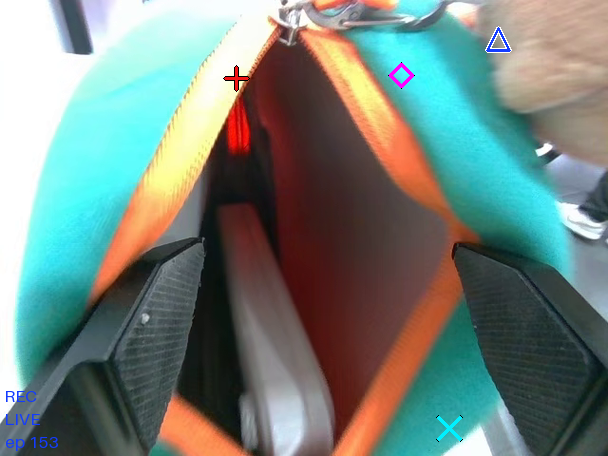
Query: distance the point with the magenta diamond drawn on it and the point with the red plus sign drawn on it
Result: 43 mm.
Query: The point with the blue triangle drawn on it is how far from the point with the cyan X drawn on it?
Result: 108 mm.
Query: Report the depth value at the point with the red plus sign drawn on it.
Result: 97 mm.
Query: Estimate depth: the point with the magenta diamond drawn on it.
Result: 95 mm.
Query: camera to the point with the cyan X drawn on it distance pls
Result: 109 mm.
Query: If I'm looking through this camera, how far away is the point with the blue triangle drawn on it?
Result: 94 mm.
